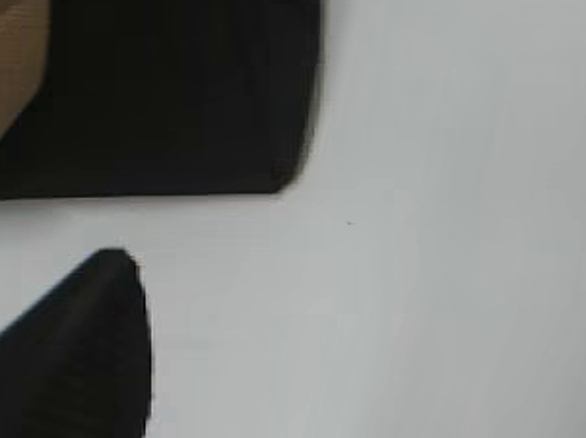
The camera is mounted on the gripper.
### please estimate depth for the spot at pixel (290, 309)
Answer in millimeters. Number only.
373

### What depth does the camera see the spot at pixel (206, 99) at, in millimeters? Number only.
347

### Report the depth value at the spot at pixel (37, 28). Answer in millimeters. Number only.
311

